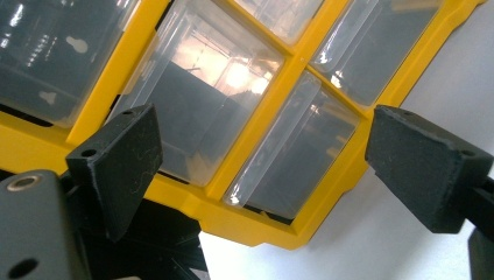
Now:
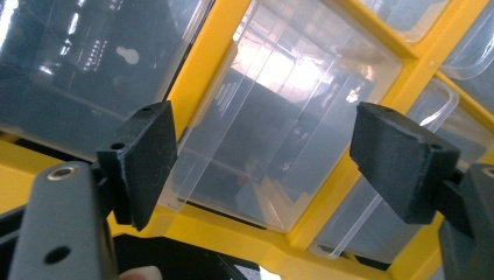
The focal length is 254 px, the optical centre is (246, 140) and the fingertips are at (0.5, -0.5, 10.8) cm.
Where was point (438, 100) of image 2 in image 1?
[308, 88]
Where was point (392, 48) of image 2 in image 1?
[276, 48]
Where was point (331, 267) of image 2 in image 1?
[242, 215]
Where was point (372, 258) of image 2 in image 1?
[279, 214]
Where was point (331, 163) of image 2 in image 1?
[238, 133]
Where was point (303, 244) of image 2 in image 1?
[217, 195]
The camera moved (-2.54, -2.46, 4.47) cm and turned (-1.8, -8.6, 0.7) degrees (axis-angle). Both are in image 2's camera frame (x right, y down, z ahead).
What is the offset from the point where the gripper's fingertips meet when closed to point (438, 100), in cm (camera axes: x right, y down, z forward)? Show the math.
In image 1: (308, 88)
Lens distortion: small
Corrected for the turn = (308, 88) rotated by (1.8, 8.6, -0.7) degrees = (350, 76)
Shift in x = 350 − 438 = -88 px
Pixels from centre = 350 − 246 = 104 px
Depth = (focal length × move right − pixels from centre × move ahead) / shift = (254 × (-2.54) − 104 × 4.47) / (-88) = (-645.16 − 464.88) / (-88) = -1110.04 / (-88) = 12.6 cm
Right of the camera = (x − centre x) × depth / focal length = (438 − 246) × 12.6 / 254 = 9.5 cm
Down from the camera = (y − centre y) × depth / focal length = (100 − 140) × 12.6 / 254 = -2.0 cm
Offset = (right, down, depth) − fingertips = (9.5, -2.0, 12.6) − (0.5, -0.5, 10.8) = (9.0, -1.5, 1.8) cm
Between the fingers? no
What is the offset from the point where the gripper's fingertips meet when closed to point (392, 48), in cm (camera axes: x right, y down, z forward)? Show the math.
In image 1: (276, 48)
Lens distortion: small
Corrected for the turn = (276, 48) rotated by (1.8, 8.6, -0.7) degrees = (315, 35)
Shift in x = 315 − 392 = -77 px
Pixels from centre = 315 − 246 = 69 px
Depth = (focal length × move right − pixels from centre × move ahead) / shift = (254 × (-2.54) − 69 × 4.47) / (-77) = (-645.16 − 308.43) / (-77) = -953.59 / (-77) = 12.4 cm
Right of the camera = (x − centre x) × depth / focal length = (392 − 246) × 12.4 / 254 = 7.1 cm
Down from the camera = (y − centre y) × depth / focal length = (48 − 140) × 12.4 / 254 = -4.5 cm
Offset = (right, down, depth) − fingertips = (7.1, -4.5, 12.4) − (0.5, -0.5, 10.8) = (6.6, -4.0, 1.6) cm
Between the fingers? no
